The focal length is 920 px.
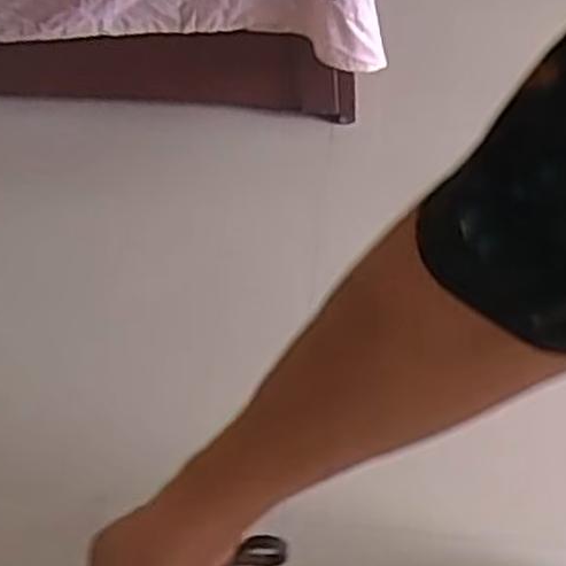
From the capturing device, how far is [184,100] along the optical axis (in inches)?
53.18

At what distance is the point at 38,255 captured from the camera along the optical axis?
1.27 meters

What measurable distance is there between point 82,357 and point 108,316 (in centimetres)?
6.7

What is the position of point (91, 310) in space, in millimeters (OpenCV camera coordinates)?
(-263, 37, 1266)

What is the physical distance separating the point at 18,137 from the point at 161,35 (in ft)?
0.89

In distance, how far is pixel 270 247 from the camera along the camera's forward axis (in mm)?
1310

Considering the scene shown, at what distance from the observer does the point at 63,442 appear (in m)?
1.21

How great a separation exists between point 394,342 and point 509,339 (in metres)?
0.04

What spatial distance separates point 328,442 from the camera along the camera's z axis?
38.0 cm

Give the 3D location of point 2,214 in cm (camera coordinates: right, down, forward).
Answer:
(-38.6, -9.6, 126.9)

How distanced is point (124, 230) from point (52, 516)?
39.8 centimetres

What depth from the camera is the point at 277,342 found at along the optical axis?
50.69 inches

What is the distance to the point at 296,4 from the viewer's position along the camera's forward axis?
1.17 m

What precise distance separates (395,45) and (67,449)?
865mm

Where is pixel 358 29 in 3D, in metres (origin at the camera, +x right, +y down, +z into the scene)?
(0.095, -0.319, 1.148)

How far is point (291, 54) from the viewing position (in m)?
1.24

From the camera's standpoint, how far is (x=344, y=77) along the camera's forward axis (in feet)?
4.07
